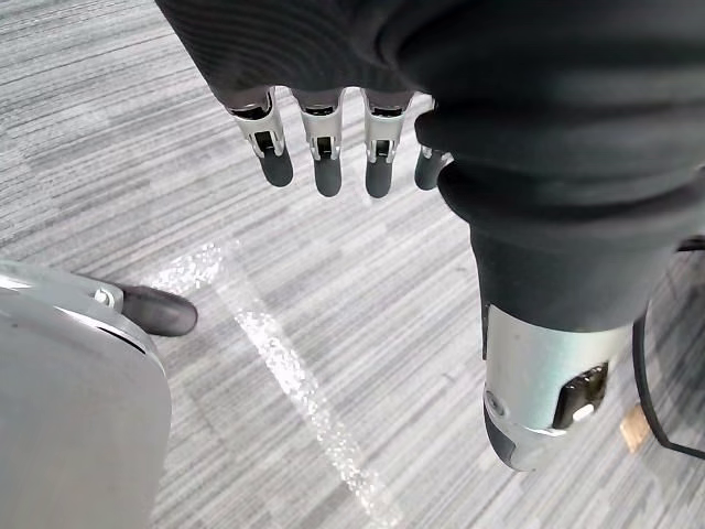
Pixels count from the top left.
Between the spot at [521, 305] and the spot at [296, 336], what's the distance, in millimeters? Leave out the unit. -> 577
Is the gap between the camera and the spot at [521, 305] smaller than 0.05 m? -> no
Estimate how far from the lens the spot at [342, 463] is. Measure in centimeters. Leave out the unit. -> 63.0
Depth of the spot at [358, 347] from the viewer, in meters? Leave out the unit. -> 0.665
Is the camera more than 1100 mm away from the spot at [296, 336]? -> no
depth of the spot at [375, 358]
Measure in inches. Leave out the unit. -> 26.7
